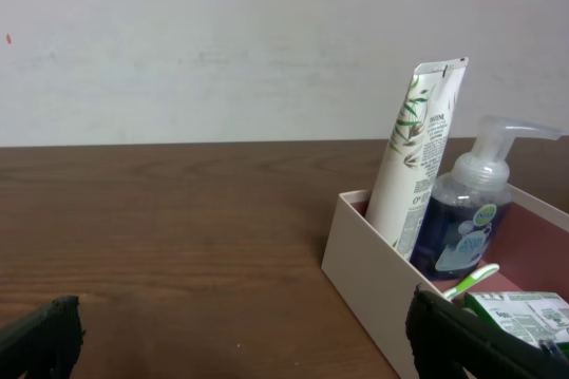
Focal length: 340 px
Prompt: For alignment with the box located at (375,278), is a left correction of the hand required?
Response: no

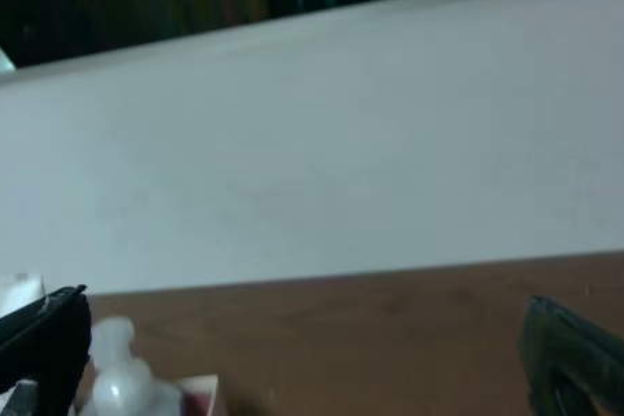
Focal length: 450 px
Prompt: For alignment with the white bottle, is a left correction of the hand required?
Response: yes

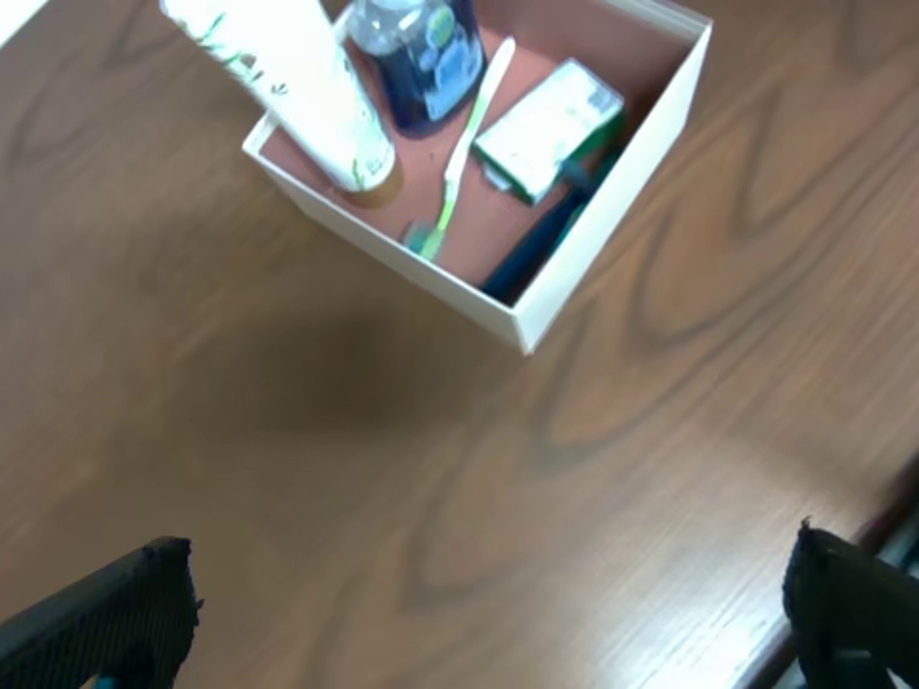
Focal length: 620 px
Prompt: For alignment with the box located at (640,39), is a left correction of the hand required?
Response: no

